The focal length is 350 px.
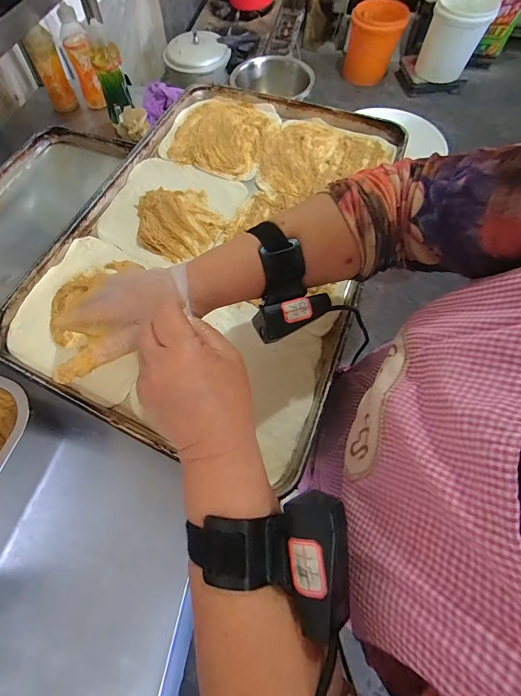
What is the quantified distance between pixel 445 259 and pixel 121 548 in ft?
1.687

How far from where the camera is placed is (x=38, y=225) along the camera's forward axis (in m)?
0.518

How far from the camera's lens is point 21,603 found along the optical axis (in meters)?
0.464

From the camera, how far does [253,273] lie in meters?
0.291

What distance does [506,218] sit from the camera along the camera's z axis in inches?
9.44

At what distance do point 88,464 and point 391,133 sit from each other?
2.345 ft

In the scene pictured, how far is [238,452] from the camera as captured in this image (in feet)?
0.786

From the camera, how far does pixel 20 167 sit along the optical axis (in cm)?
53.6

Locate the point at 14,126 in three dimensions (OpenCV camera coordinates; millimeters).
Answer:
(-714, -643, 830)

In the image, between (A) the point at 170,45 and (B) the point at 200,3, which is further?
(B) the point at 200,3

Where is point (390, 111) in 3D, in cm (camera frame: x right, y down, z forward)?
(37.5, -70.0, 97.5)

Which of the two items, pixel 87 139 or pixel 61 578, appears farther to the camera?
pixel 87 139

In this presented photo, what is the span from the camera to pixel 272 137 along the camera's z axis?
0.554m

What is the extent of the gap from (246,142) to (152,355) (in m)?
0.488

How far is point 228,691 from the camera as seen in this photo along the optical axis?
22.6cm

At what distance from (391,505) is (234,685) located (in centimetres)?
13.9

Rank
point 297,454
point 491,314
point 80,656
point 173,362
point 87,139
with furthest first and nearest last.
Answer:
point 87,139
point 80,656
point 297,454
point 491,314
point 173,362

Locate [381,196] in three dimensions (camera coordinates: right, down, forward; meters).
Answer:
(0.100, -0.131, 0.291)

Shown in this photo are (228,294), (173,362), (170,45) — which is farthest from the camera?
(170,45)

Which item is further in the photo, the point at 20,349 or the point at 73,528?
the point at 73,528

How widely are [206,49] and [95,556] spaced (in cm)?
173.4

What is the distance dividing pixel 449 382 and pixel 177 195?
44.0 centimetres

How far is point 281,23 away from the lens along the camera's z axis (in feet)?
6.207
